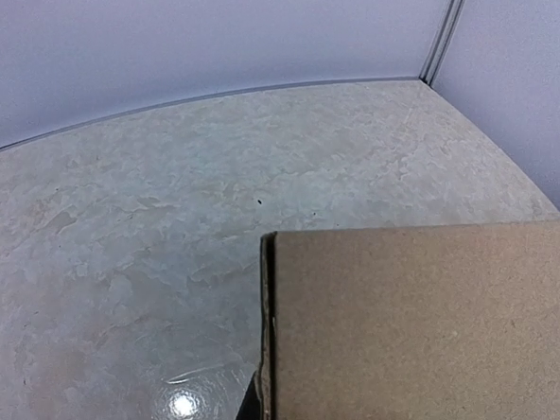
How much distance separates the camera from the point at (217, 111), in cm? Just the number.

51.4

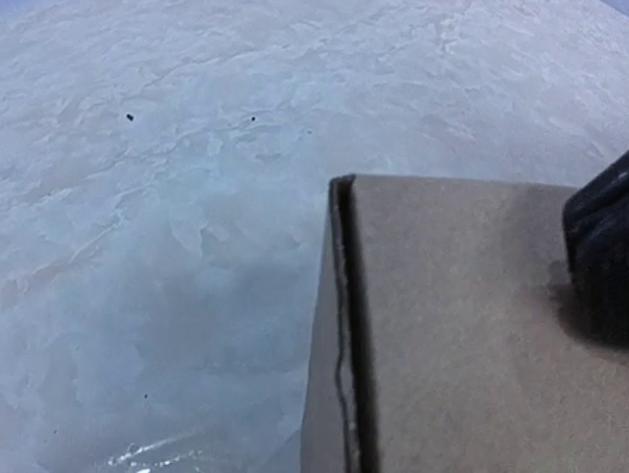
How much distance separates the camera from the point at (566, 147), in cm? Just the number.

26.0

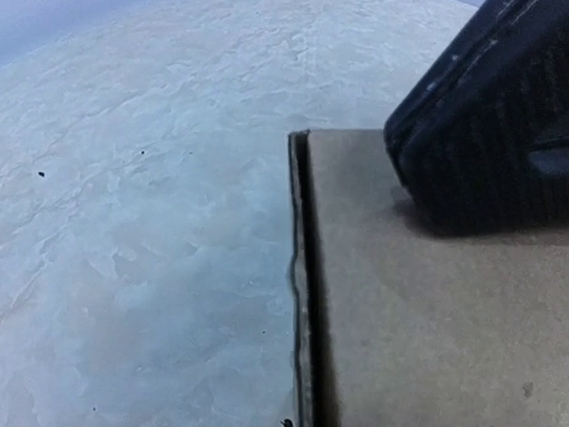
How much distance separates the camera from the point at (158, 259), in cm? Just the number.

18.5

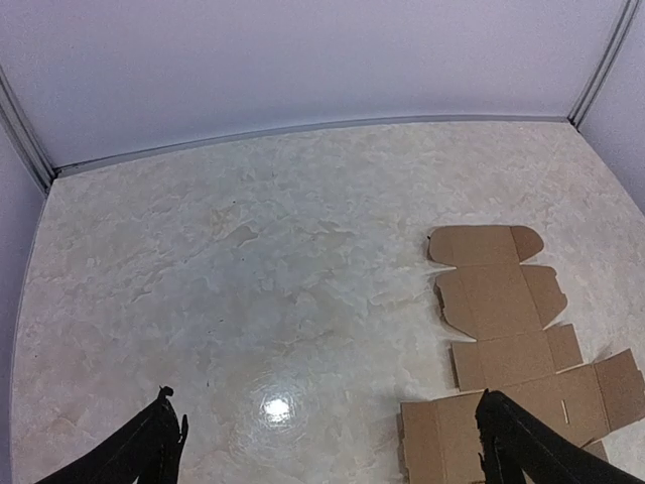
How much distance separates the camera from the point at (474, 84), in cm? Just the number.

60.2

